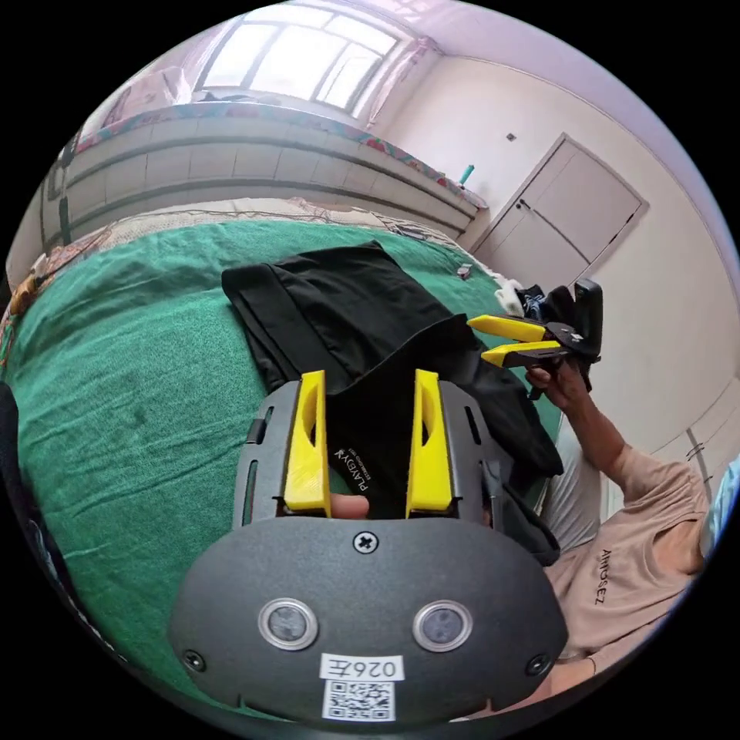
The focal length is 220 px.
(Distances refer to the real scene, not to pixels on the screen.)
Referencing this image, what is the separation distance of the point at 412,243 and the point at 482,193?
238.4 centimetres

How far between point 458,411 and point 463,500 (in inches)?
1.60

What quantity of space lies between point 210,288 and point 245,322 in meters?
0.11

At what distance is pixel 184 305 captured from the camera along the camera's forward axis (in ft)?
0.72

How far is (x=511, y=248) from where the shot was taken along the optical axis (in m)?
1.91

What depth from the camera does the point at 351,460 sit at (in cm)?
19.8

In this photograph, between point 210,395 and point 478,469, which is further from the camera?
point 210,395

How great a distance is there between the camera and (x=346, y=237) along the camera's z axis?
0.47 m

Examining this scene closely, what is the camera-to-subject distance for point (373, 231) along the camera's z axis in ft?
1.82

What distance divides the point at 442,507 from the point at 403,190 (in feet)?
6.44

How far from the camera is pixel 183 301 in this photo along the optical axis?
0.731 ft

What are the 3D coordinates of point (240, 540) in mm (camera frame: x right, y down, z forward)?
(-35, 44, 42)

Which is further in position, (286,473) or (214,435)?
(214,435)

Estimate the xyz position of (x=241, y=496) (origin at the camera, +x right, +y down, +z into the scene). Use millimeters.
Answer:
(-45, 41, 60)

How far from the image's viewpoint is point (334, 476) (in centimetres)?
18.8

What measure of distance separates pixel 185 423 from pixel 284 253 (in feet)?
1.07

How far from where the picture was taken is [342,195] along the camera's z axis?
1.14m

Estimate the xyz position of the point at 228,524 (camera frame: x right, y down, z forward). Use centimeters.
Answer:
(-12.2, 12.5, 13.4)

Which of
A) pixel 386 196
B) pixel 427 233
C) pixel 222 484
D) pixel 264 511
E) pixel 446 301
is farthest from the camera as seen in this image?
pixel 386 196

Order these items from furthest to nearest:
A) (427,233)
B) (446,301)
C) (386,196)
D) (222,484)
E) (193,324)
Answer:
1. (386,196)
2. (427,233)
3. (446,301)
4. (193,324)
5. (222,484)

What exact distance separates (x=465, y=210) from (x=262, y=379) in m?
2.71

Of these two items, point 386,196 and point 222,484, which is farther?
point 386,196

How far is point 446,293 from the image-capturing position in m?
0.56
